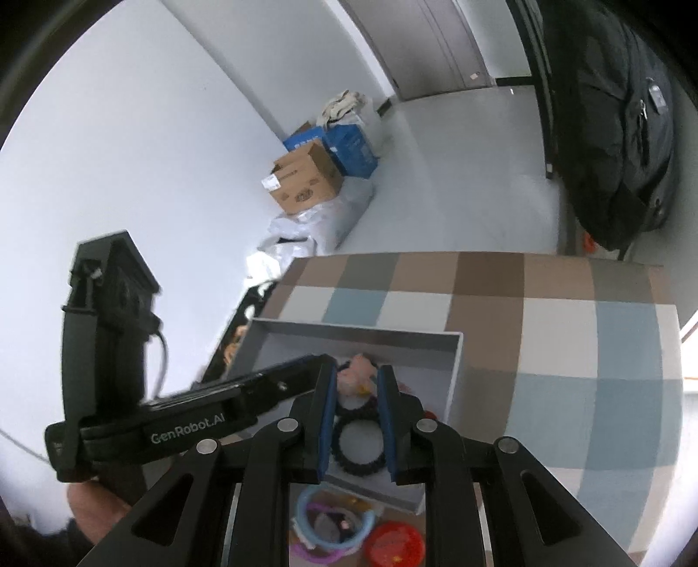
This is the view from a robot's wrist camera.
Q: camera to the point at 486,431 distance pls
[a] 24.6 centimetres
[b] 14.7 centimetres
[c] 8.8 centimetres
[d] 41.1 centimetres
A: b
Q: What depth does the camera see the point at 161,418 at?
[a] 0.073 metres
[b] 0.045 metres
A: a
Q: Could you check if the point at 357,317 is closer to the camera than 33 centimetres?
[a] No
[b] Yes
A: b
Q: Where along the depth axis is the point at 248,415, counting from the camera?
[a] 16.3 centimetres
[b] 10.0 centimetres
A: b
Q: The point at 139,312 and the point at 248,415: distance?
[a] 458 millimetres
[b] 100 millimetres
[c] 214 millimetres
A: b
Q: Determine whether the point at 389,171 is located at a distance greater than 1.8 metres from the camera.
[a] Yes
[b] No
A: b
